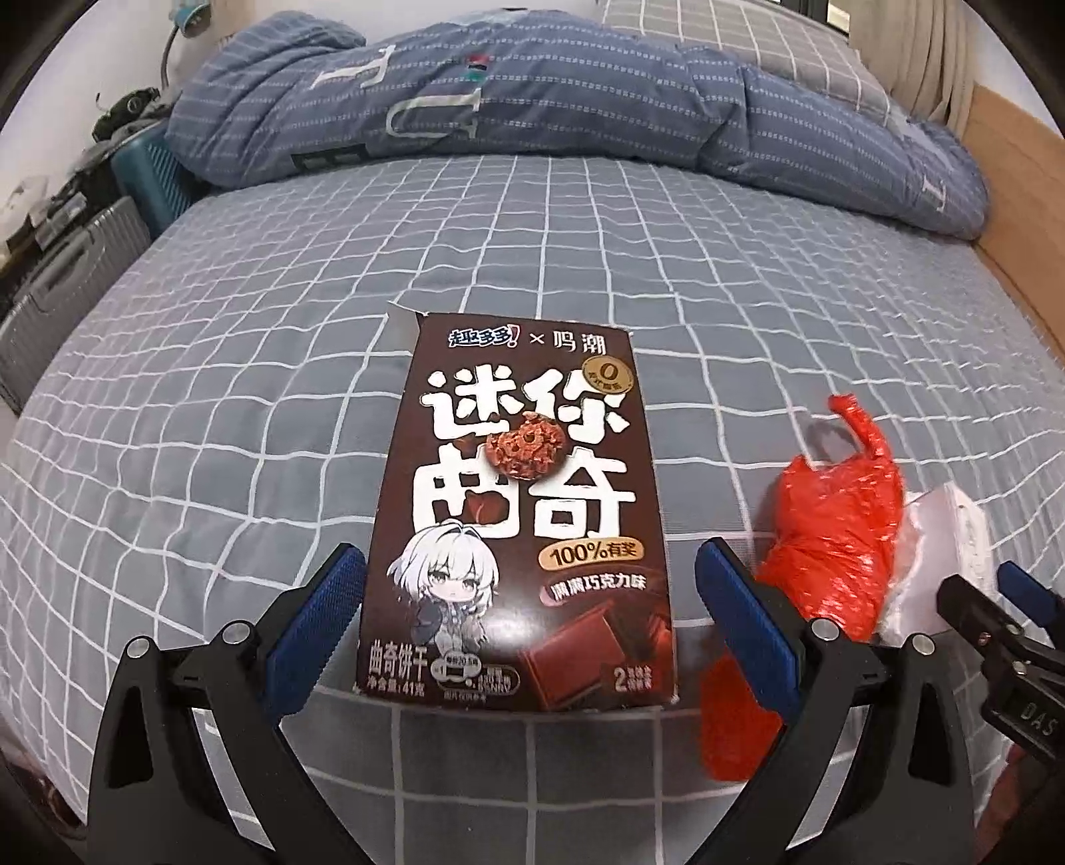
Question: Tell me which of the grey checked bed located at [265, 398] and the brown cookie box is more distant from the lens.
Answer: The grey checked bed.

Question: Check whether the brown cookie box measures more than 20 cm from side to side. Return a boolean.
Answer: False

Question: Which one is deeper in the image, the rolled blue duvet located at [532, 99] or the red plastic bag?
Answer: The rolled blue duvet.

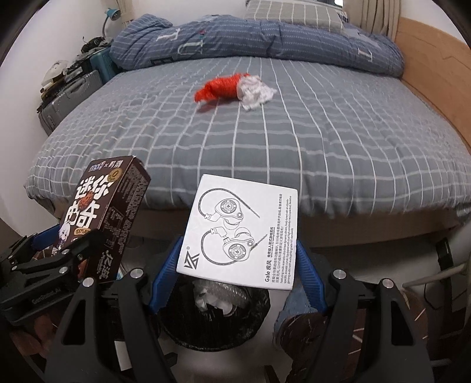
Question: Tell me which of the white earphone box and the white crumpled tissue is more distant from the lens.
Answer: The white crumpled tissue.

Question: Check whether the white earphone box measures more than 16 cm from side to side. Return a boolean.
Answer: False

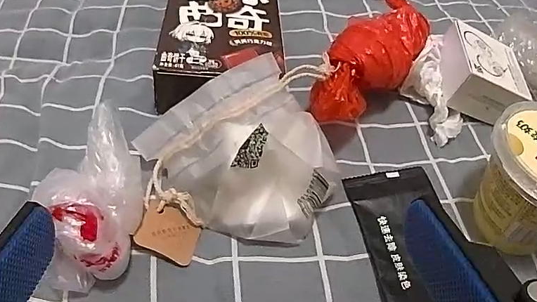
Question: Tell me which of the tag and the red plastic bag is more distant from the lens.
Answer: The red plastic bag.

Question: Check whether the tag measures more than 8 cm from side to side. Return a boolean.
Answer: False

